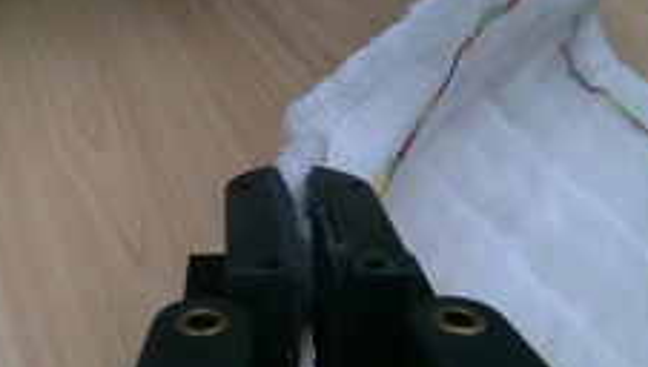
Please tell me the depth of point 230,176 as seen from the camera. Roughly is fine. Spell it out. twenty-two centimetres
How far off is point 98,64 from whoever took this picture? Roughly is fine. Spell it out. twenty-three centimetres
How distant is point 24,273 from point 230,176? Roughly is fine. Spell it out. eight centimetres
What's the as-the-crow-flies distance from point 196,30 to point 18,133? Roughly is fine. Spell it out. nine centimetres
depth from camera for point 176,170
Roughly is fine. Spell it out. twenty-one centimetres
